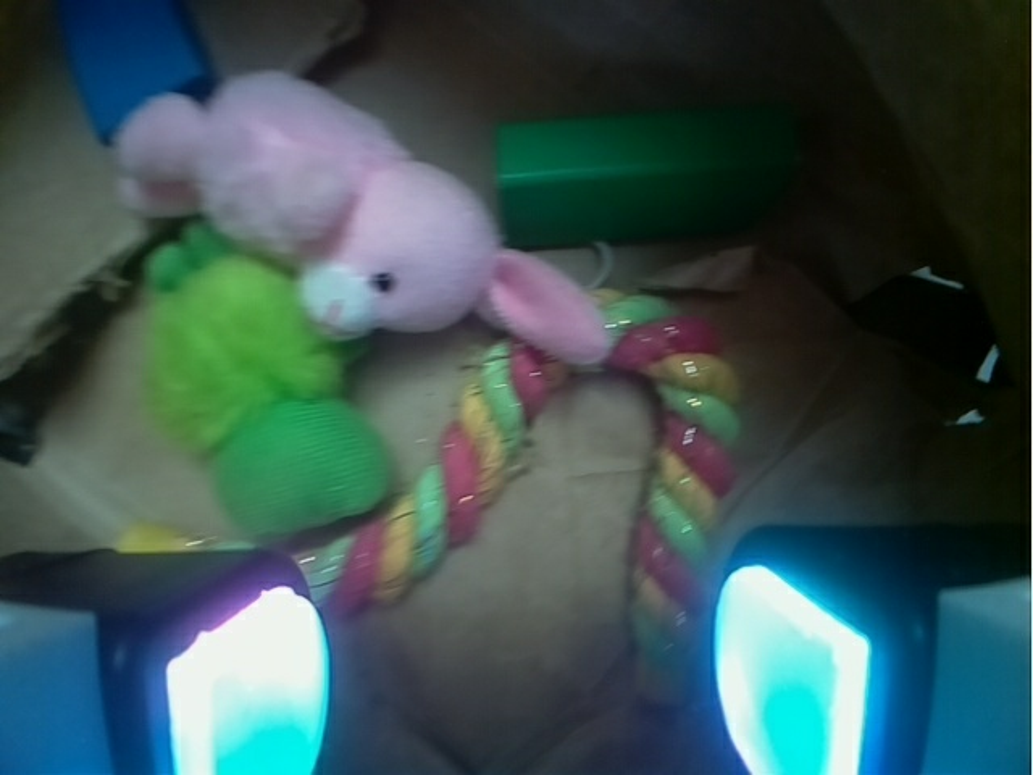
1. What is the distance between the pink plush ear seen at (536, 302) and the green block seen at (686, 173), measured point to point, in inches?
Somewhere around 1.5 inches.
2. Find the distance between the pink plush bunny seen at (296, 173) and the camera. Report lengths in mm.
Approximately 89 millimetres.
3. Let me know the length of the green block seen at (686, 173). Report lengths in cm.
It's 5.8 centimetres long.
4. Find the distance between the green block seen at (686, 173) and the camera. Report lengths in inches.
Its depth is about 4.0 inches.
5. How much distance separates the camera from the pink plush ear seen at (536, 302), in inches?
Estimated at 4.1 inches.
